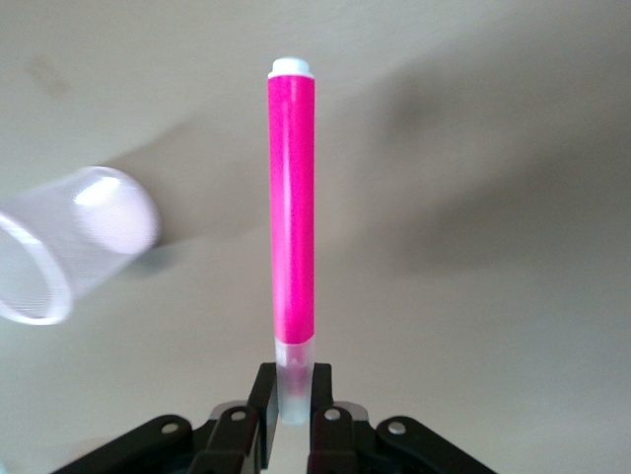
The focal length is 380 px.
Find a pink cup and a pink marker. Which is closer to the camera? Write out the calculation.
Pink cup: at (68, 242), depth ≈ 24.6 cm
Pink marker: at (291, 201), depth ≈ 12.0 cm
Compare the depths: 12.0 < 24.6
Closer to the camera: pink marker
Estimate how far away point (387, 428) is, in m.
0.109
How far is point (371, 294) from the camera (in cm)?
28.9
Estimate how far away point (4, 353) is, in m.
0.499
